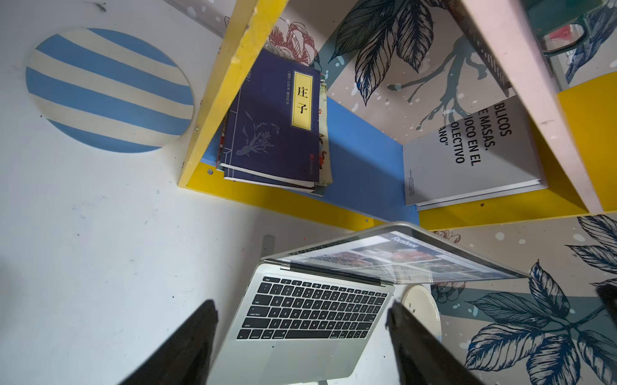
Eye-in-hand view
Q: Could you tell me the side and height adjustment to line the gripper up with the striped plate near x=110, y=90 in mm? Roughly is fine. Reply in plain English.
A: You'd go 309 millimetres left and 63 millimetres up.
Q: State whether the laptop appears left or right of the gripper. Reply in plain English.
A: Right, as far as I can tell.
Q: How much more must the gripper move forward for its fingers to be level with the striped plate in mm? Roughly is fine. Reply in plain English.
A: About 310 millimetres.
Q: What is the depth gap between the gripper fingertips and the laptop, along the approach direction only in mm? Roughly is fine. Reply in plain English.
A: Something like 180 millimetres.
